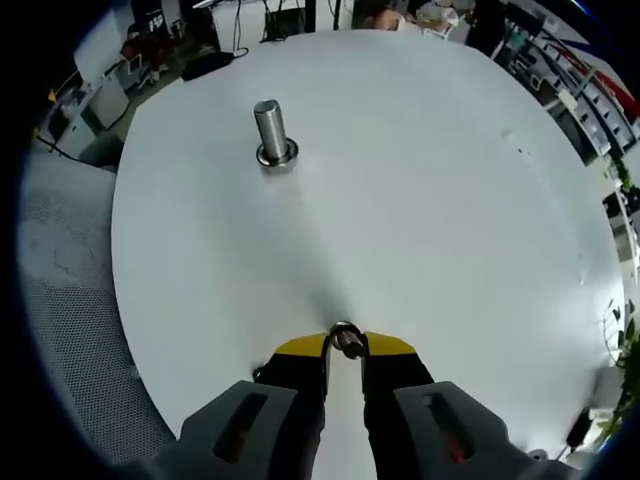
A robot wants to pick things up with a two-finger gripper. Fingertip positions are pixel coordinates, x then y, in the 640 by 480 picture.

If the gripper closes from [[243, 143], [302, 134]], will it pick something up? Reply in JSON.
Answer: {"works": true}

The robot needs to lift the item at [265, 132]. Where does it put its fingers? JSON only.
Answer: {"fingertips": [[244, 145], [301, 127]]}

